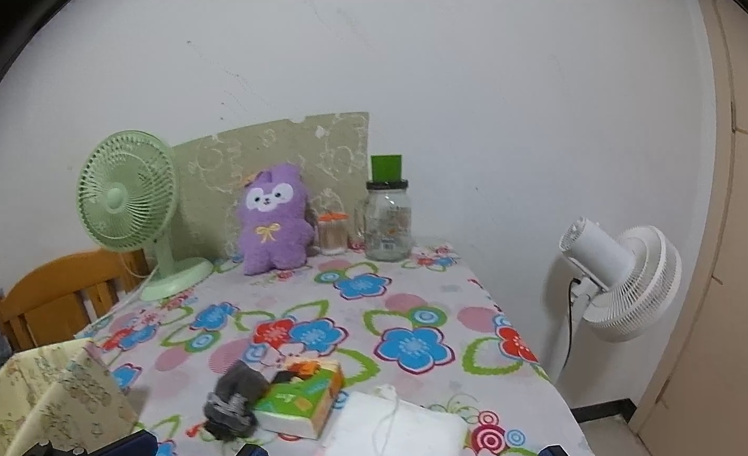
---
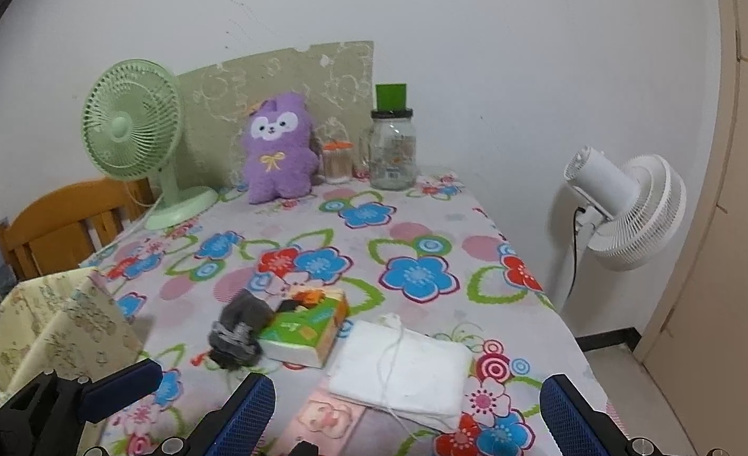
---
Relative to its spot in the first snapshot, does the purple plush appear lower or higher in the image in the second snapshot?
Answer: higher
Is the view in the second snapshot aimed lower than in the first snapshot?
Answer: yes
